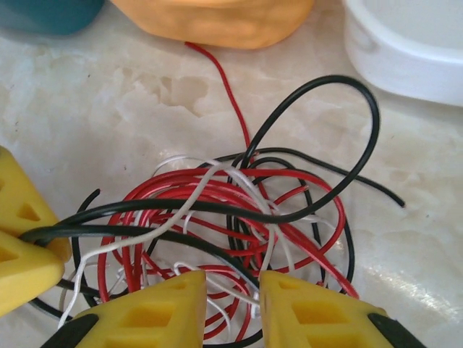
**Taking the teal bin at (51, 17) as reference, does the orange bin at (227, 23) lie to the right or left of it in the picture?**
Right.

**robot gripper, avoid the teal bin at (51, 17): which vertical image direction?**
Down.

